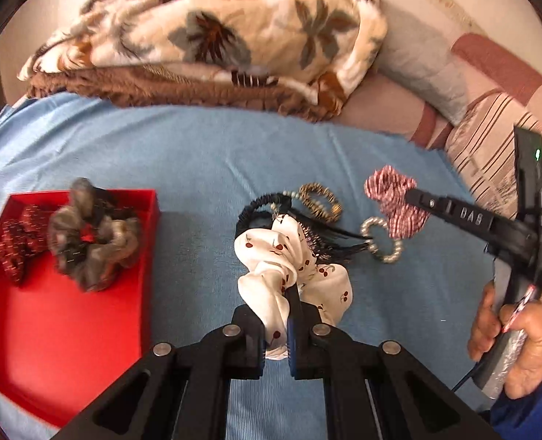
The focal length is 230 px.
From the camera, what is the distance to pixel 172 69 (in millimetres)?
307

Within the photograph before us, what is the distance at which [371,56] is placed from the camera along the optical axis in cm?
30.1

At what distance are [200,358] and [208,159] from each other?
26.7 centimetres

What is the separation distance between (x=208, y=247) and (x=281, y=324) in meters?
0.150

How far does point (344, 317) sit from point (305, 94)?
39.6 centimetres

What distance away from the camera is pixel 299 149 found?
347 mm

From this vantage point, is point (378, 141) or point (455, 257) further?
point (378, 141)

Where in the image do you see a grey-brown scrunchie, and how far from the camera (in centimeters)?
[94, 238], 15.0 centimeters

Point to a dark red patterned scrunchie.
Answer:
(16, 238)

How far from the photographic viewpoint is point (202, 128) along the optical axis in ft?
1.071

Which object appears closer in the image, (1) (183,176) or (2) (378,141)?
(1) (183,176)

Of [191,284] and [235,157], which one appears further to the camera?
[235,157]

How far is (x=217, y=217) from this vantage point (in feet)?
0.784

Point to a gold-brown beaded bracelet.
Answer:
(321, 201)

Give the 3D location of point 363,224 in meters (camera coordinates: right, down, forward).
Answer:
(0.124, 0.005, 0.284)

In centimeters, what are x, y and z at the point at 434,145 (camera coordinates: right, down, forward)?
(51.7, -24.2, 55.1)

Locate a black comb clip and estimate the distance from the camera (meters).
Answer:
[329, 234], 0.224 meters

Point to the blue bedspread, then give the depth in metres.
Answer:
(190, 157), 0.282 metres

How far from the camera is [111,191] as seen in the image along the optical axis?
0.598 feet

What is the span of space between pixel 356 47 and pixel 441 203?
0.332 metres

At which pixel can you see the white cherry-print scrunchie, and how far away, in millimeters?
[278,259], 107 millimeters

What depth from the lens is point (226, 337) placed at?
0.072 m

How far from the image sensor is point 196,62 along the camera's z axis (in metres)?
0.297
